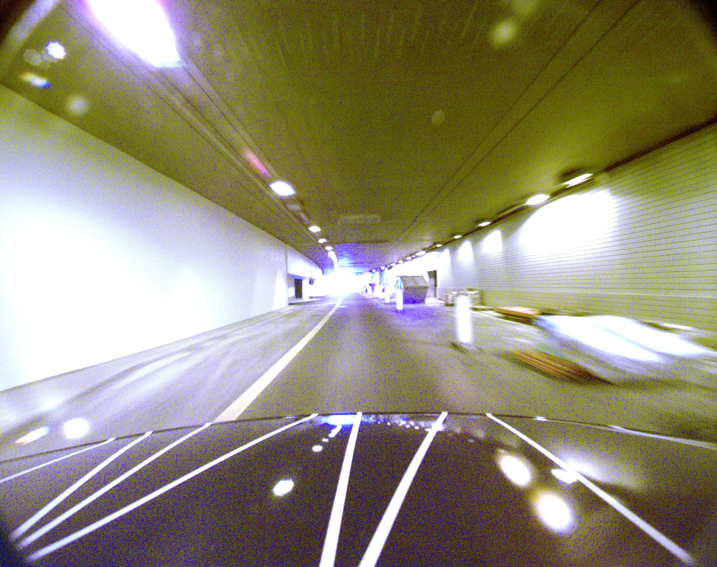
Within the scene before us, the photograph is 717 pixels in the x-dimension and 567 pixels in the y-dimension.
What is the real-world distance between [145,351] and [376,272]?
50.9m

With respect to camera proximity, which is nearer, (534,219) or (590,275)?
(590,275)

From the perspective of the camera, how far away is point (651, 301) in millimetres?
5789

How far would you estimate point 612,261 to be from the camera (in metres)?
6.70

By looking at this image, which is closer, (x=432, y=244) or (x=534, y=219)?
(x=534, y=219)

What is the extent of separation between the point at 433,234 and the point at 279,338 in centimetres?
1086

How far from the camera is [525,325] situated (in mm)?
8506

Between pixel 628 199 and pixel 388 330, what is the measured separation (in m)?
7.30

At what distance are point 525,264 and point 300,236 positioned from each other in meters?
11.0

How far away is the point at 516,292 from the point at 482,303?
2699 millimetres

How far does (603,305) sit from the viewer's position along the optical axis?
22.6 feet

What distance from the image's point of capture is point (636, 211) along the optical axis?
614 cm

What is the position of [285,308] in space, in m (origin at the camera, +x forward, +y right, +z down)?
(16.92, -4.99, 1.46)

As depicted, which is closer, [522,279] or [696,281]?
[696,281]

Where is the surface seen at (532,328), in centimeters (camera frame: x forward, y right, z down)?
(840, 577, 140)

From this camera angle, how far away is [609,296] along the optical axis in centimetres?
683

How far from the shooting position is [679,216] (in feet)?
17.3

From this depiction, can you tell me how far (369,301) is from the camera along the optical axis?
23222 millimetres

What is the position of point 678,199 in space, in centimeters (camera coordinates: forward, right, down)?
(531, 672, -183)

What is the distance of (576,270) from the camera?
786 centimetres

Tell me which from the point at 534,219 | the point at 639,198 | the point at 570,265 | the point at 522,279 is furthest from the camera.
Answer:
the point at 522,279

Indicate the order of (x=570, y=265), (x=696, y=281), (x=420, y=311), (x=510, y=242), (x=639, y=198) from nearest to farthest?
(x=696, y=281) < (x=639, y=198) < (x=570, y=265) < (x=510, y=242) < (x=420, y=311)

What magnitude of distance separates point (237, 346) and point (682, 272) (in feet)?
34.8
